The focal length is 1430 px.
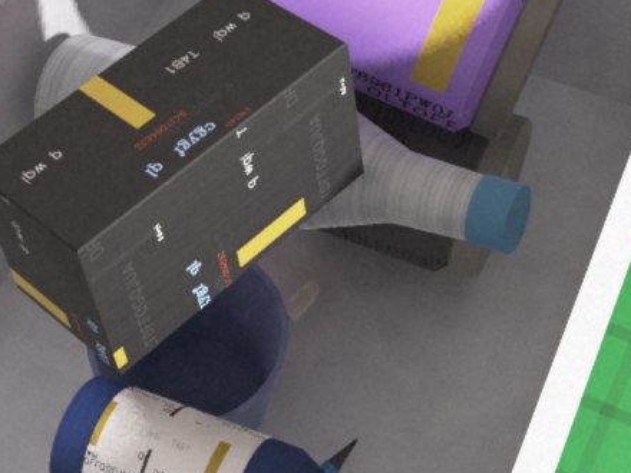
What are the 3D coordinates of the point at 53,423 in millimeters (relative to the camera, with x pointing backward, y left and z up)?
(-696, 128, -91)

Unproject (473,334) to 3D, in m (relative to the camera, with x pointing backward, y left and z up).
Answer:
(-0.713, -0.078, -0.049)

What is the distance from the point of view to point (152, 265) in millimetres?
514

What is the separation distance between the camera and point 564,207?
2.441ft

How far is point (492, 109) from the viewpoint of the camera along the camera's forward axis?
2.009 ft

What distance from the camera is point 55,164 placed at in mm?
509

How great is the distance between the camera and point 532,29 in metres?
0.598

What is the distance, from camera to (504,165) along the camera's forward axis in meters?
0.658

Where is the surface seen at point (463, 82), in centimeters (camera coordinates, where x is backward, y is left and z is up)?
(-60.4, -6.2, 6.5)

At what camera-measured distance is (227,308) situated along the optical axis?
0.682 meters

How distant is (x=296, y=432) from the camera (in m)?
0.692

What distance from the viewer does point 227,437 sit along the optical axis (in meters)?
0.560
